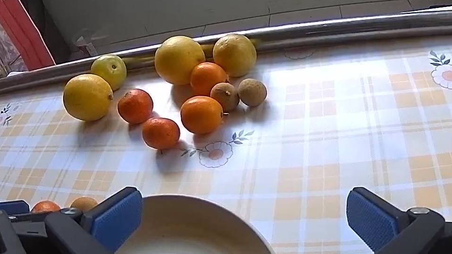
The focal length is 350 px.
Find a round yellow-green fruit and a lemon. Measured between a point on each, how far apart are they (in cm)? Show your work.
Round yellow-green fruit: pixel (233, 52), depth ~ 36.4 cm
Lemon: pixel (87, 94), depth ~ 37.1 cm
Offset across the image ~ 17.2 cm
Depth offset = 37.1 - 36.4 = 0.7 cm
Total distance = sqrt(offset across the image**2 + depth offset**2) = sqrt(17.2**2 + 0.7**2) = 17.2 cm
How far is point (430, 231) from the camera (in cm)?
7.4
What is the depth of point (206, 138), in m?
0.331
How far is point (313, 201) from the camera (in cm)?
25.1
